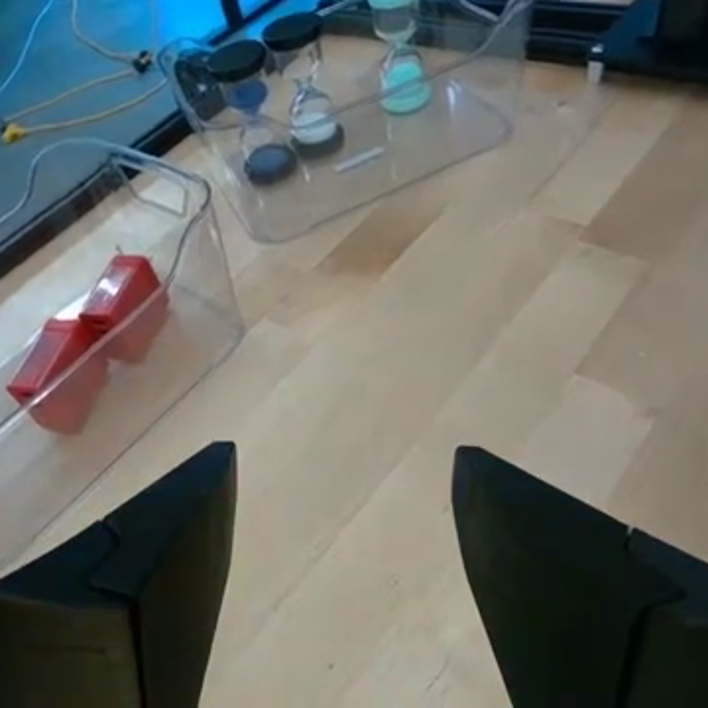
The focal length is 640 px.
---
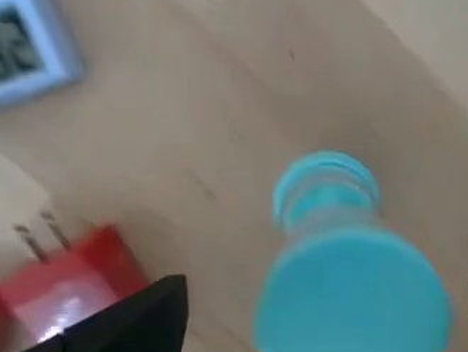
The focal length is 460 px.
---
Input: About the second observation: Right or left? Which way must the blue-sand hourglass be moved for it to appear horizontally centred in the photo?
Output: Left
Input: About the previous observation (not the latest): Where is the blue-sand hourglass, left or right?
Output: Left
